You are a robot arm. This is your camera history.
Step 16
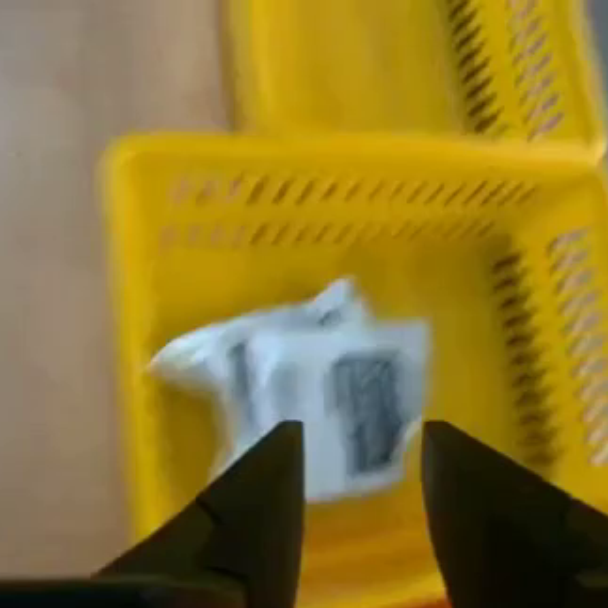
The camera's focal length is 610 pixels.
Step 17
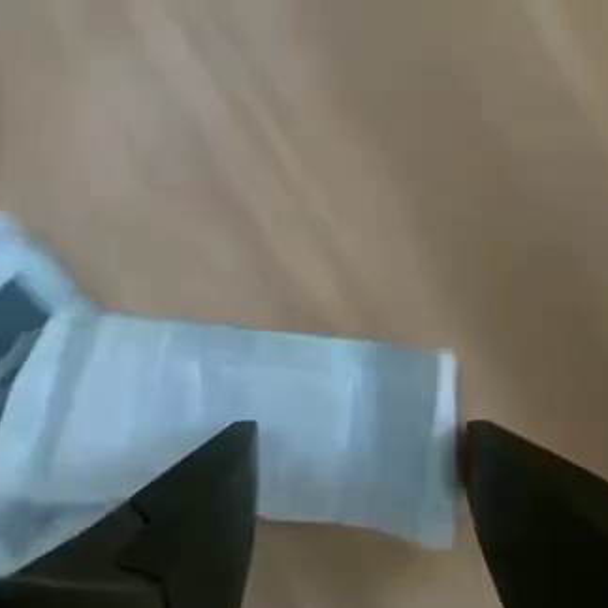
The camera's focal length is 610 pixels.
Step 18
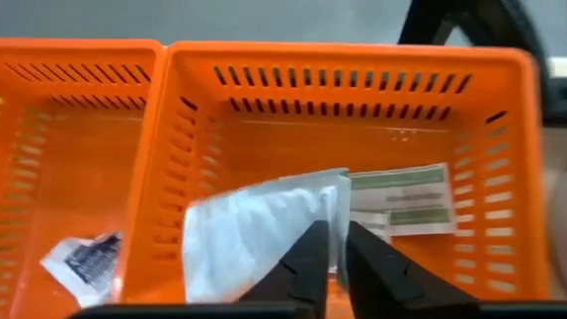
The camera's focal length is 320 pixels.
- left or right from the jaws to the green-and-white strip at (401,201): right
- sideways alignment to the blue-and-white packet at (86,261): 134 mm left
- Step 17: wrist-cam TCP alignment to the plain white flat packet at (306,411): 12 mm left / 4 mm up
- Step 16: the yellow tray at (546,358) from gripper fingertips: 125 mm
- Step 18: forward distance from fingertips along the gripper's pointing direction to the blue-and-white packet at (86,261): 52 mm
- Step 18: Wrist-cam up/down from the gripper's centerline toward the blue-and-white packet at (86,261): down
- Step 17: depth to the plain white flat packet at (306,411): 112 mm
